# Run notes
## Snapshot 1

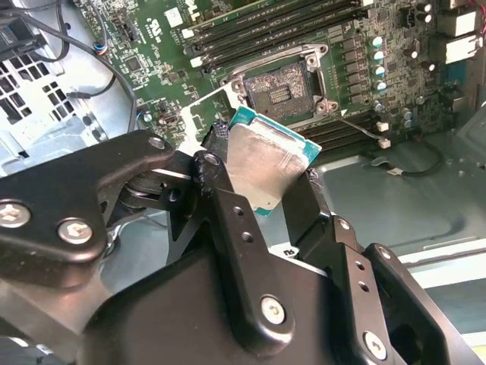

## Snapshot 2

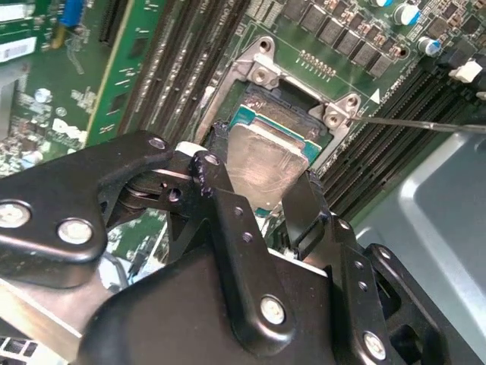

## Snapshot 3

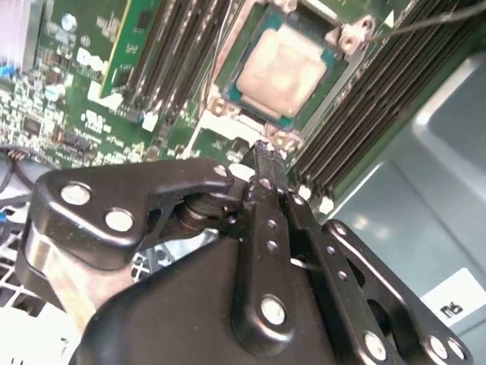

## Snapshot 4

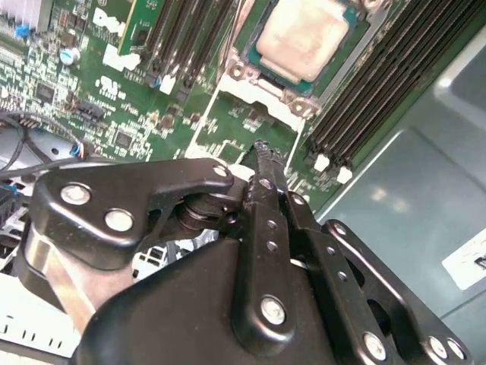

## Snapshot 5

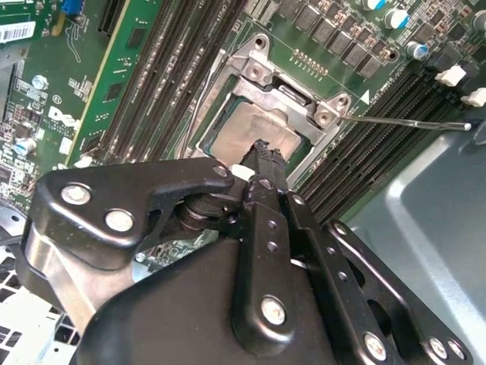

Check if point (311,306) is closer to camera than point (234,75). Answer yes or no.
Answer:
yes
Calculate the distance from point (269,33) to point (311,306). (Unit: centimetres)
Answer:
13.0 cm
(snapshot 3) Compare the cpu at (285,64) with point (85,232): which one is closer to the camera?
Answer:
point (85,232)
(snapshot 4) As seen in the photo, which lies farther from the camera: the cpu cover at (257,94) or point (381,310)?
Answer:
the cpu cover at (257,94)
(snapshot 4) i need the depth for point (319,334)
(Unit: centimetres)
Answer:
7.0 cm
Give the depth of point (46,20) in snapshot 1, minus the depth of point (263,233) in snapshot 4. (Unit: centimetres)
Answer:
17.0 cm
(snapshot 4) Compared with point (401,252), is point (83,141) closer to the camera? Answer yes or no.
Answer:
no
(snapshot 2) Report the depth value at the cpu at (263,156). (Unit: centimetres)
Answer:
14.4 cm
